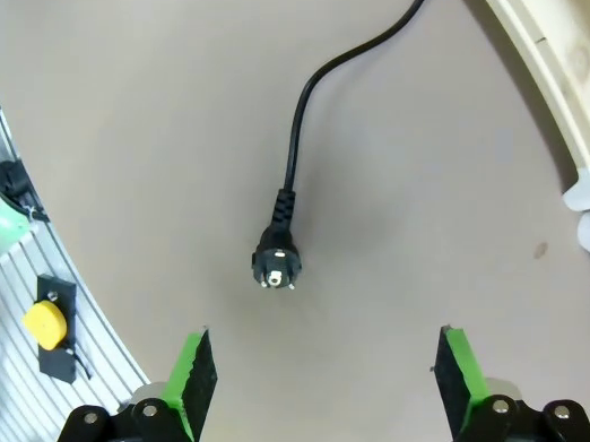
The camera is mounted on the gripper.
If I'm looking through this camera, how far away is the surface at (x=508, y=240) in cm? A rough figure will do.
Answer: ~31 centimetres.
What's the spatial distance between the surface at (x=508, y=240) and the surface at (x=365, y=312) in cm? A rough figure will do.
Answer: ~13 centimetres.
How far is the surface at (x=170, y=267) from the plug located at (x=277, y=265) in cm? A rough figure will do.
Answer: ~10 centimetres.
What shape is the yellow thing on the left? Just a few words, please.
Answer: Roughly round, like a button
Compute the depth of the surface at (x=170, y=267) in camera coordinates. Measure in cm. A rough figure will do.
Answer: ~32 centimetres.
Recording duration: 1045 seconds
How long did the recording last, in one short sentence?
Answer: The recording lasted 1045 seconds.
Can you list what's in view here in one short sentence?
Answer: I can see a black power plug on a cord, a yellow knob-like piece on a black mount, a ridged metal panel, a pale curved object, part of something light green, and two black and green gripper fingers.
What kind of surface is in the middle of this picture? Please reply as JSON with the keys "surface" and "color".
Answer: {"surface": "plain, flat surface", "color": "greyish beige"}
